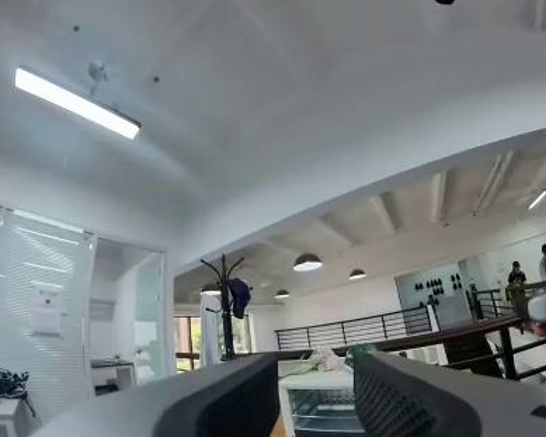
How far into the scene is pixel [170, 79], counting from the camera? A rough figure will do. 2.2 m
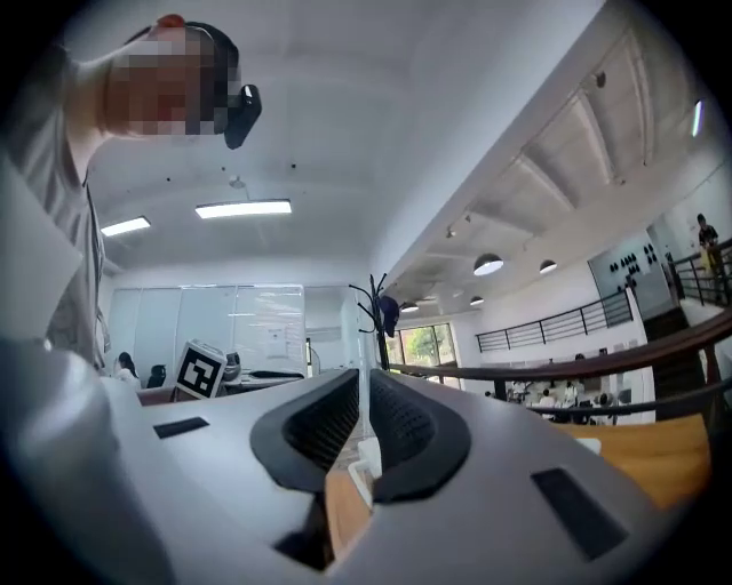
How far into the scene is pixel [516, 259], counting from the camera? A rough figure will do. 4.3 m
